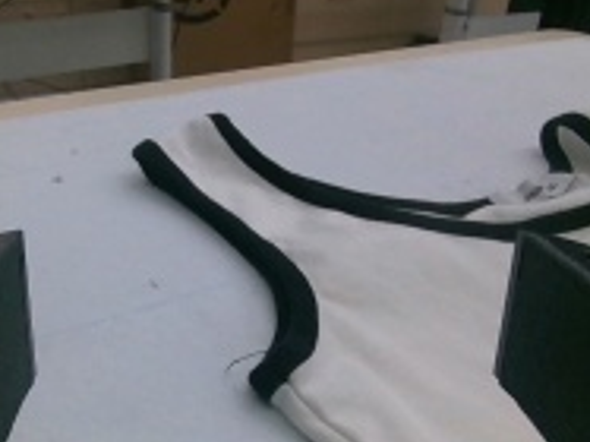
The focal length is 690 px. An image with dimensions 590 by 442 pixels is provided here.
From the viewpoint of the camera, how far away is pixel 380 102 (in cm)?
44.8

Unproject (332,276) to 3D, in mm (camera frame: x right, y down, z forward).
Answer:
(13, 20, 254)

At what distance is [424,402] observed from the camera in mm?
198

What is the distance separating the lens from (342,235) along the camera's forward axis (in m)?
0.283

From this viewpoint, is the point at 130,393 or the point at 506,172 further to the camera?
the point at 506,172

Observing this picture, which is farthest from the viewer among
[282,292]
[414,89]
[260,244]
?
[414,89]

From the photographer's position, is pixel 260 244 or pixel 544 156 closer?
pixel 260 244

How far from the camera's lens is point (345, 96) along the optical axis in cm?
45.3

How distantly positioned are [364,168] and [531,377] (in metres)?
0.250

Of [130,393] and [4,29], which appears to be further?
[4,29]

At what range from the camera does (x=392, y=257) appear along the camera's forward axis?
0.271 m

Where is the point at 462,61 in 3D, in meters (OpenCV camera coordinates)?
(0.126, -0.121, 0.555)

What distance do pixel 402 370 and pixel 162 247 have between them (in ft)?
0.343

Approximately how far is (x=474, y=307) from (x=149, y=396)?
118 millimetres

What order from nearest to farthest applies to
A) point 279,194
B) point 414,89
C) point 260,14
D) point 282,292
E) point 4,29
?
point 282,292 → point 279,194 → point 414,89 → point 4,29 → point 260,14

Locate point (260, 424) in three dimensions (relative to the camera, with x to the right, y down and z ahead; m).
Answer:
(-0.010, 0.055, 0.183)

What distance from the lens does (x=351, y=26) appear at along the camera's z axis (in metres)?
2.718

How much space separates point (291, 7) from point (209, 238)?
7.529ft

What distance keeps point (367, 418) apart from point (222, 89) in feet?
0.997

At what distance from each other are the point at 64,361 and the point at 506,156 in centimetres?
26.4

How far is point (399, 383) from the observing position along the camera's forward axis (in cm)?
20.5

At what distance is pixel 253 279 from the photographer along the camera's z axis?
0.815 feet

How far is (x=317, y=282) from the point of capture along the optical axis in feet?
0.822
